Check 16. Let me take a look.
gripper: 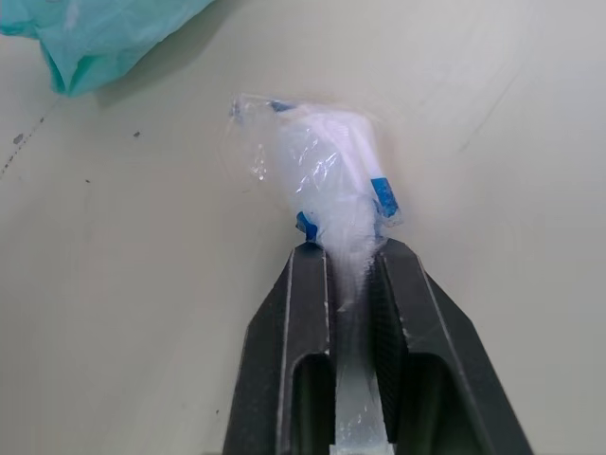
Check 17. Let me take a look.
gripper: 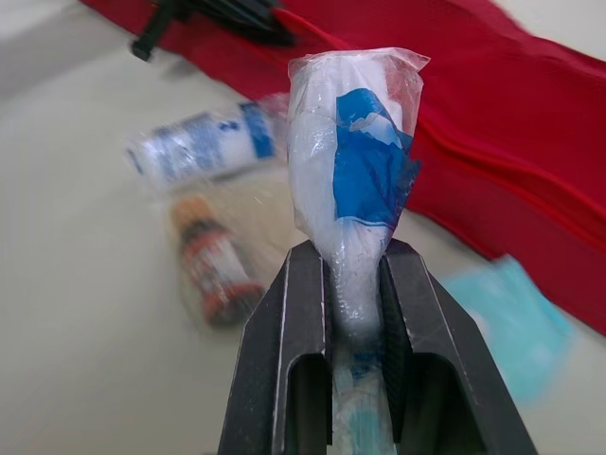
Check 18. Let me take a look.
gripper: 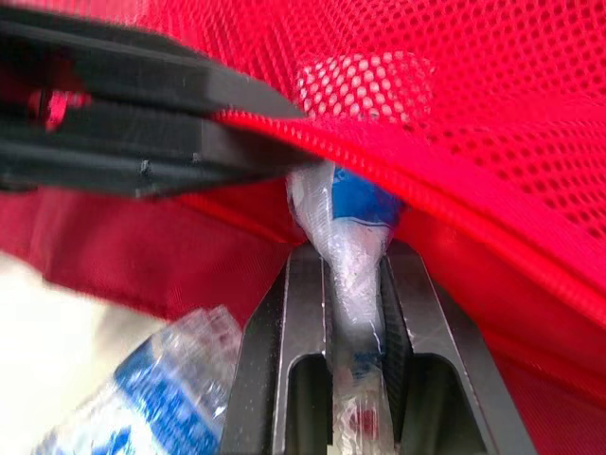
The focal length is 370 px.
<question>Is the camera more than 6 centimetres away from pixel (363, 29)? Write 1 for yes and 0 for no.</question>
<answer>1</answer>
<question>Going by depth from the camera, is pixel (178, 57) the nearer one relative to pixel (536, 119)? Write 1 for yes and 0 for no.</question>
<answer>1</answer>
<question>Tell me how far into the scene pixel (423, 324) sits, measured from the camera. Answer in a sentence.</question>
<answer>The estimated depth of pixel (423, 324) from the camera is 6.1 centimetres.</answer>
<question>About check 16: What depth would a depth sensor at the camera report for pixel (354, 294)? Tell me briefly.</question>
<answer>The range from the camera to pixel (354, 294) is 7.8 centimetres.</answer>
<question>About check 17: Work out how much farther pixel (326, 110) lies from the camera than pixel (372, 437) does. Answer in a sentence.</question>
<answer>The depth gap between pixel (372, 437) and the farther pixel (326, 110) is 2.2 centimetres.</answer>
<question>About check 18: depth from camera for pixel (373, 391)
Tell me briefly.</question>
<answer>Along the camera's viewing axis, pixel (373, 391) is 7.2 centimetres out.</answer>
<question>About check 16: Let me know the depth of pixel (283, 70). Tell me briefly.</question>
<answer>Pixel (283, 70) appears at a camera distance of 12.2 centimetres.</answer>
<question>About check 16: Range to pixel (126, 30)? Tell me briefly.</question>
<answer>Along the camera's viewing axis, pixel (126, 30) is 11.0 centimetres out.</answer>
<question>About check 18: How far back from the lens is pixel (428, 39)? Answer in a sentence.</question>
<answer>Seen from the camera, pixel (428, 39) lies at a depth of 11.2 centimetres.</answer>
